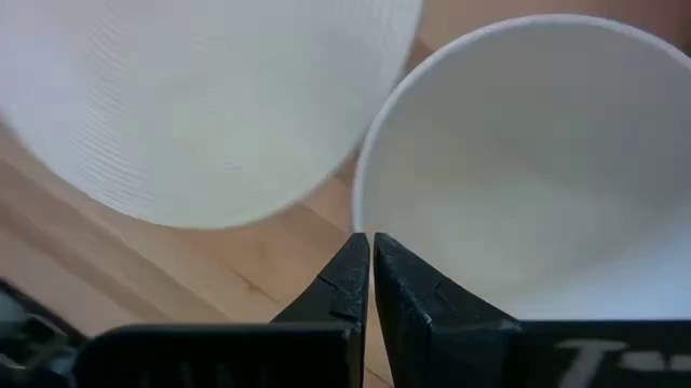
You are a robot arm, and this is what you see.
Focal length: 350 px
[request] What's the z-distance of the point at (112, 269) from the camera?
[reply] Approx. 13.2 inches
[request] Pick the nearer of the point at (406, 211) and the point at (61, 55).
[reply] The point at (406, 211)
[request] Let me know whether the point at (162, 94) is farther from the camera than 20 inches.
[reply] No
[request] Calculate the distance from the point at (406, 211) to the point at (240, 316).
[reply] Approx. 7.3 inches
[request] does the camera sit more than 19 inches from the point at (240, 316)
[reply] No
